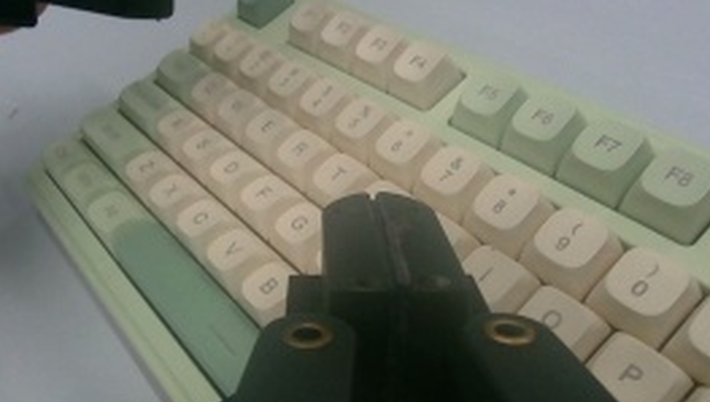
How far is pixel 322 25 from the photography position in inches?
8.62

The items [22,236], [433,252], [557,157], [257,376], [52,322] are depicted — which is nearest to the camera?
[257,376]

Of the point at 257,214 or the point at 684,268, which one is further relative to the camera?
the point at 257,214

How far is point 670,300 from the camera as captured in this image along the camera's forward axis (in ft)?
0.404

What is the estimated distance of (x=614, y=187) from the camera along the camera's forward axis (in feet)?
0.482

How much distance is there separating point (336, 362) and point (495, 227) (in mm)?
90

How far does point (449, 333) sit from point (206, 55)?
0.189 m

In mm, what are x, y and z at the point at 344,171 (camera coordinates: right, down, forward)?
(-3, -8, 176)

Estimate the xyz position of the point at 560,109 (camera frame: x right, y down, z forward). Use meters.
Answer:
(0.055, -0.024, 0.161)

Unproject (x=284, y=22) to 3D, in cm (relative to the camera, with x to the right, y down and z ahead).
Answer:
(-2.9, -7.2, 24.3)

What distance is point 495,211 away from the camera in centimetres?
15.0

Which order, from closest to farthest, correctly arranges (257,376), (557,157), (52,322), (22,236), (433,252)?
(257,376) → (433,252) → (557,157) → (52,322) → (22,236)

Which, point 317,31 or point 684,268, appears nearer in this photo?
point 684,268

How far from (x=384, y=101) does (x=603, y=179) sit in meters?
0.075

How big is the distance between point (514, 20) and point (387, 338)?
0.212 meters

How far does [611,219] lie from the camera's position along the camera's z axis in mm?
146

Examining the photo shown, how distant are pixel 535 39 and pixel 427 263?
187mm

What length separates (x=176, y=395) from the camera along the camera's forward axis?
0.149 meters

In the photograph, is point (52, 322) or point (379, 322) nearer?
point (379, 322)

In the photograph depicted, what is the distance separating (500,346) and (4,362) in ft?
0.631

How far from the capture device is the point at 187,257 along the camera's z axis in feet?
0.571

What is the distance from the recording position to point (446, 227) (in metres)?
0.153

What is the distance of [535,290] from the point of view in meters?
0.138
